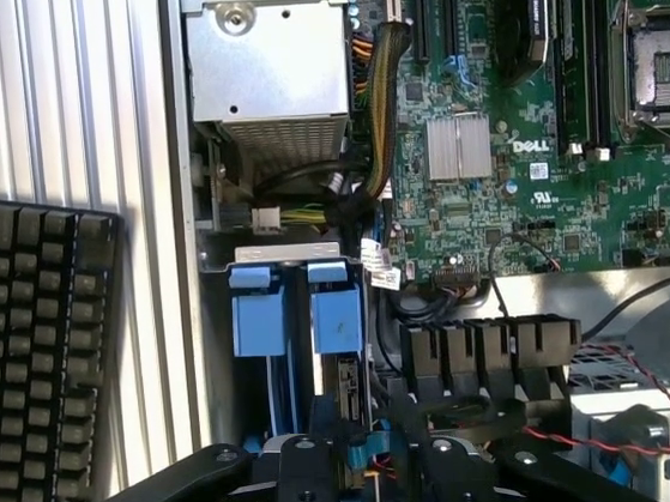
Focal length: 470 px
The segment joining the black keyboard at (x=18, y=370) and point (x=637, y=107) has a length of 47.8cm.
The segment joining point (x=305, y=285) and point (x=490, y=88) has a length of 21.5cm.
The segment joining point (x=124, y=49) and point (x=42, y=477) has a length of 31.7cm.
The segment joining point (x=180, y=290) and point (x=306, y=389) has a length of 16.2cm.
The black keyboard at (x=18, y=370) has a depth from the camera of 31.9cm.
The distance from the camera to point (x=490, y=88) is 34.3cm.
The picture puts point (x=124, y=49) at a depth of 35.5cm.
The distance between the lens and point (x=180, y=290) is 35.9cm.
